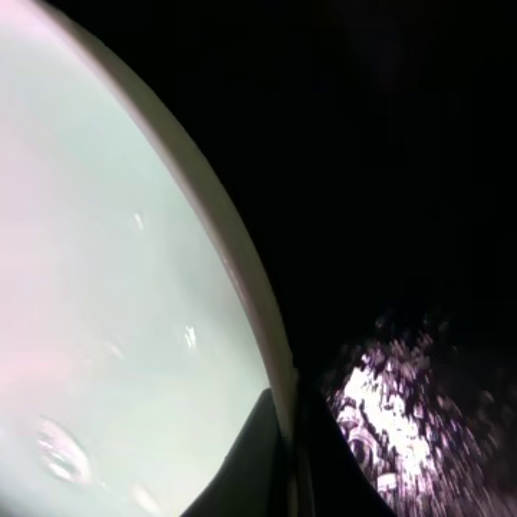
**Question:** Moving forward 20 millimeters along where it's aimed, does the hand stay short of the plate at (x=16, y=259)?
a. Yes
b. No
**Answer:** a.

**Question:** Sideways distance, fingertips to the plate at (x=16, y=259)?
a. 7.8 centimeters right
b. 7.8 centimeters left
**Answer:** b.

